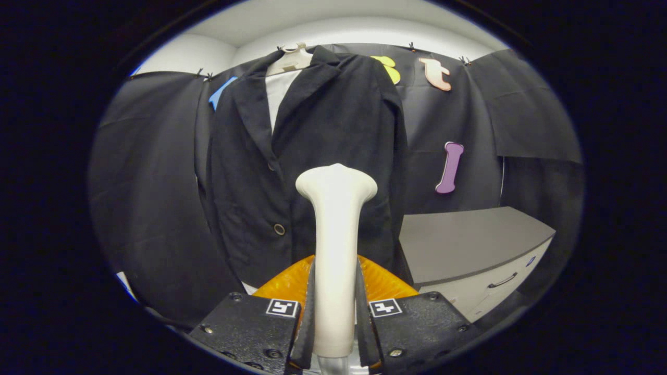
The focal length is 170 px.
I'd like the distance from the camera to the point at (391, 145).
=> Looks like 27.5cm.
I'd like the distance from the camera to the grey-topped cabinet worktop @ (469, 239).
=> Looks like 26.5cm.
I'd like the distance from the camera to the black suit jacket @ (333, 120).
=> Looks like 26.5cm.
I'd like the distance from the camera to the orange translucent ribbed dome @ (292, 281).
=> Looks like 9.2cm.
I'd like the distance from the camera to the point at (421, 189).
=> Looks like 76.0cm.
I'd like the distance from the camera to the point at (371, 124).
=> Looks like 26.8cm.
